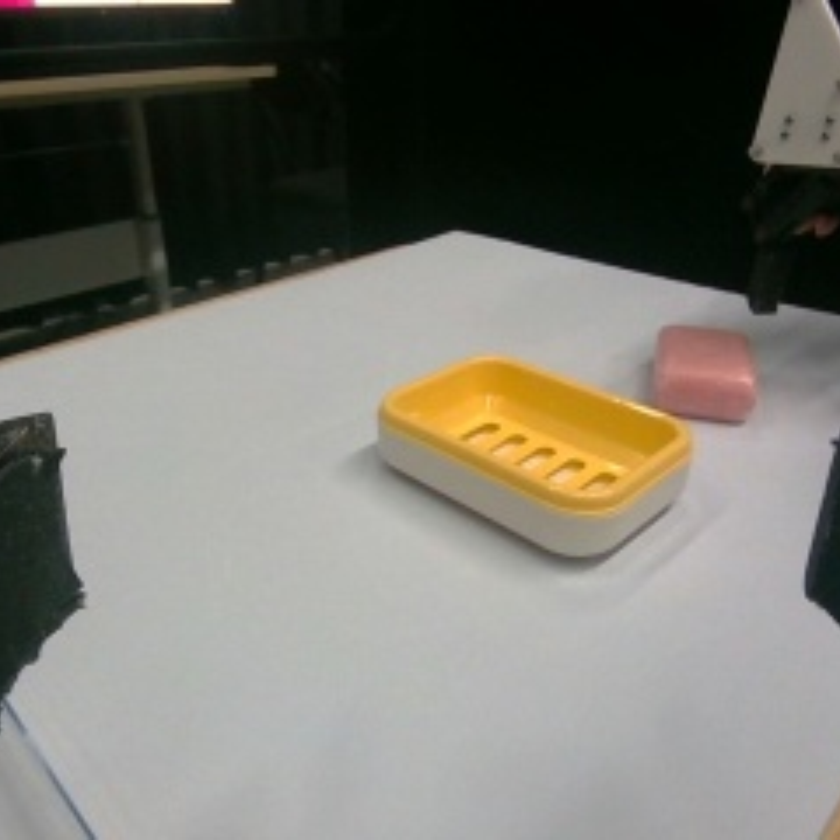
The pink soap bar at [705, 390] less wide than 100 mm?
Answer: Yes
